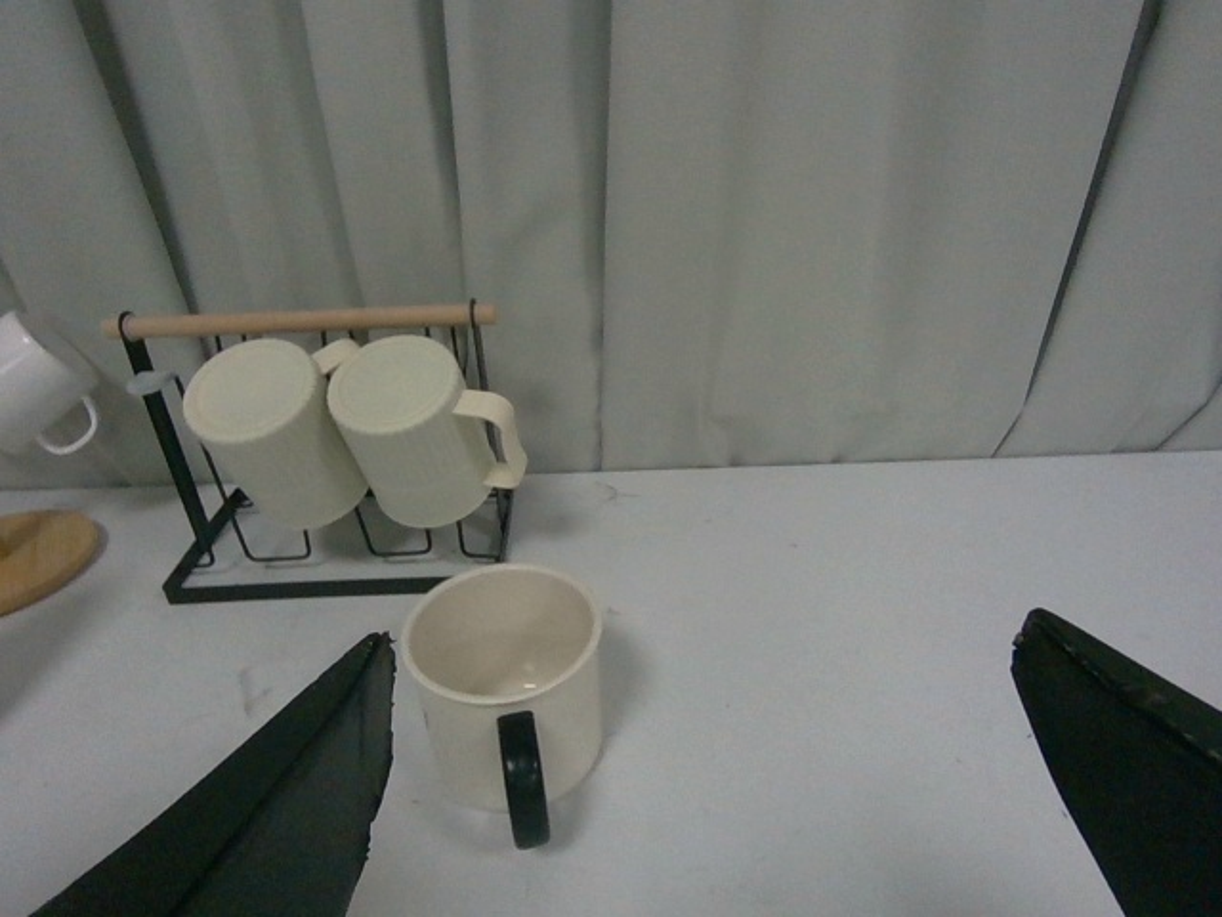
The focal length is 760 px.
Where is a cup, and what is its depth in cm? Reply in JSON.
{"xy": [506, 677], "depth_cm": 44.1}
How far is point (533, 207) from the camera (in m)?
0.493
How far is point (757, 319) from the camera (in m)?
0.546
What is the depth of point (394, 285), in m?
0.521
